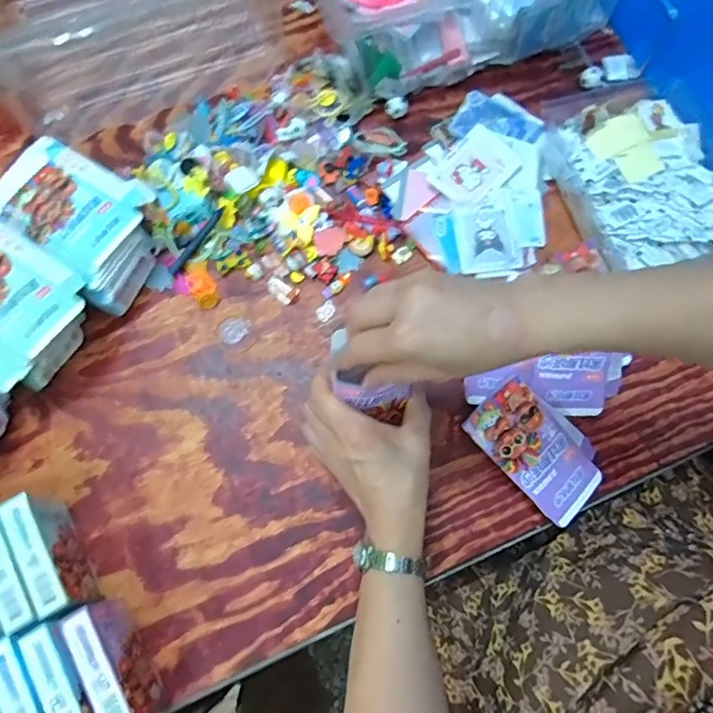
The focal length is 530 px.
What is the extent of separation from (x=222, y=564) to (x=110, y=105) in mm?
509

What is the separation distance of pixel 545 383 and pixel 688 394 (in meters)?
0.136

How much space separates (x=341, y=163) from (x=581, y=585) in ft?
1.496

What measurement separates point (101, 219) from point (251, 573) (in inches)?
13.57

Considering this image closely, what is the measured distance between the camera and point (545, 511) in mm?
447

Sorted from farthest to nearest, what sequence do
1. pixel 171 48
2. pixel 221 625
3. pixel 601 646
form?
1. pixel 171 48
2. pixel 221 625
3. pixel 601 646

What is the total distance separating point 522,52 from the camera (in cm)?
60.3

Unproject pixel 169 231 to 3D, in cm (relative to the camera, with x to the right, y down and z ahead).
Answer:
(-19.0, -12.7, 54.7)

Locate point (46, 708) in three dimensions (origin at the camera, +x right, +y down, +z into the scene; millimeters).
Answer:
(-213, 242, 374)

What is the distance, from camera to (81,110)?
2.044ft

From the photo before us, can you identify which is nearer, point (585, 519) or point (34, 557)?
point (34, 557)

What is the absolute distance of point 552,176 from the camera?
0.560 meters

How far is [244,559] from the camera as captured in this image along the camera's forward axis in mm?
459

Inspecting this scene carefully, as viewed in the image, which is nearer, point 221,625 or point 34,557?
point 34,557

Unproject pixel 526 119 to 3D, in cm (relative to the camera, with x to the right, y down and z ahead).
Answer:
(18.7, -26.2, 58.3)

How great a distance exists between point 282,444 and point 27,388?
9.75 inches

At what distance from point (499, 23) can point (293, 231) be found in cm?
31.3

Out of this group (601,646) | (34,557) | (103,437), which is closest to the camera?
(601,646)

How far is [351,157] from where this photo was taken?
1.889 ft

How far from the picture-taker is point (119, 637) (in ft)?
1.319

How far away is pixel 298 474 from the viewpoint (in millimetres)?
479

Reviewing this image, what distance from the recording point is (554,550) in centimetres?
43.8

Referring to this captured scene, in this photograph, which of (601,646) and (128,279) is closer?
(601,646)
